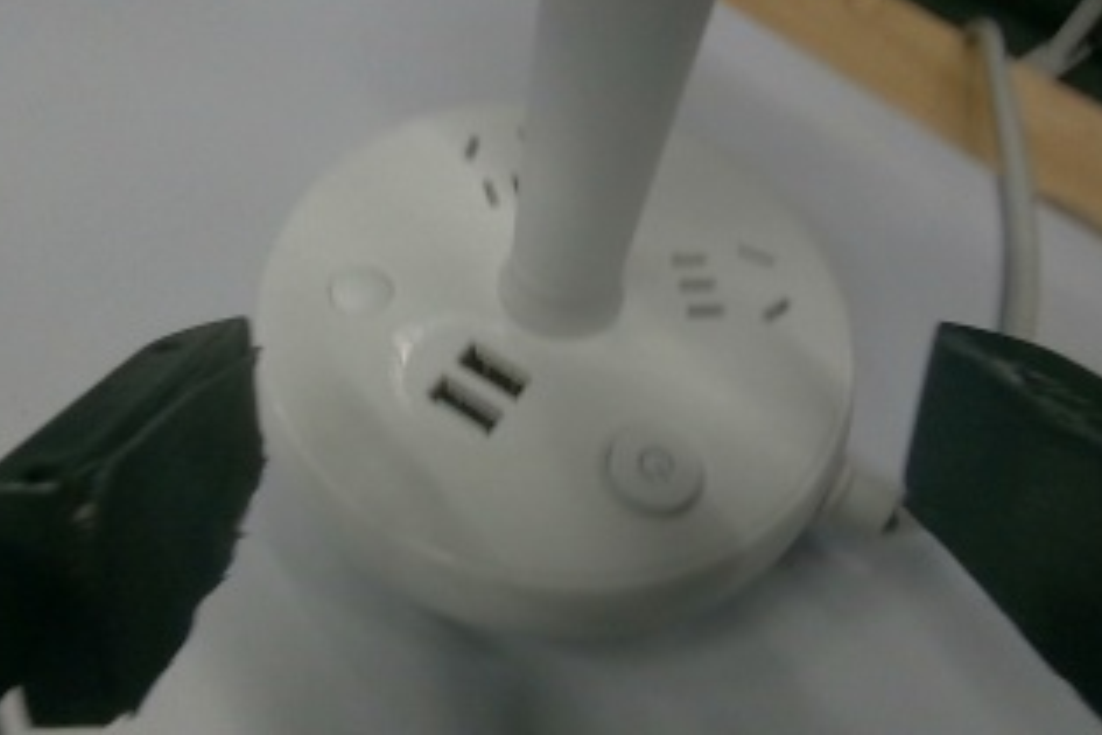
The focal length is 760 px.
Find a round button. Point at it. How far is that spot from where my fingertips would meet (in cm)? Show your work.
Where the fingertips would meet: pixel (566, 358), depth ≈ 11.2 cm
Round button: pixel (652, 470), depth ≈ 12.7 cm
Forward = object depth − fingertip depth = 12.7 − 11.2 = 1.5 cm
Right of the fingertips ≈ 1.6 cm
Down from the fingertips ≈ 2.0 cm
Distance = √(forward² + right² + down²) = √(1.5² + 1.6² + 2.0²) = 3.0 cm
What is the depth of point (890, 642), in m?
0.145
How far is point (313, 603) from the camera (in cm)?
13.9
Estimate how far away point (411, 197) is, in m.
0.160
